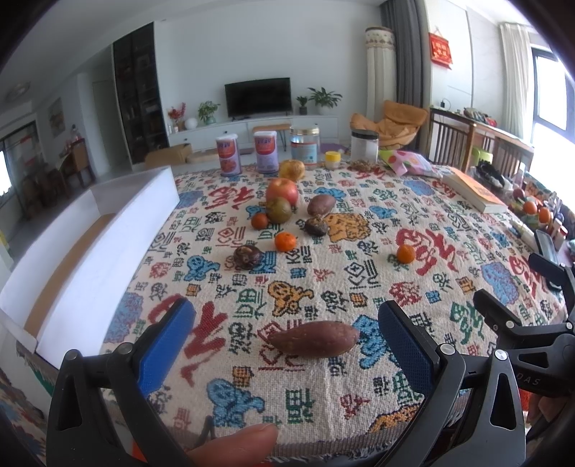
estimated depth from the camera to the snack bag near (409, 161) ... 23 in
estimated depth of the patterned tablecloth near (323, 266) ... 13 in
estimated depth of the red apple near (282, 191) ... 17 in
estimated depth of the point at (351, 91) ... 98 in
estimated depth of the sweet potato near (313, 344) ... 8 in
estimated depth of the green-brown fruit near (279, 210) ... 16 in
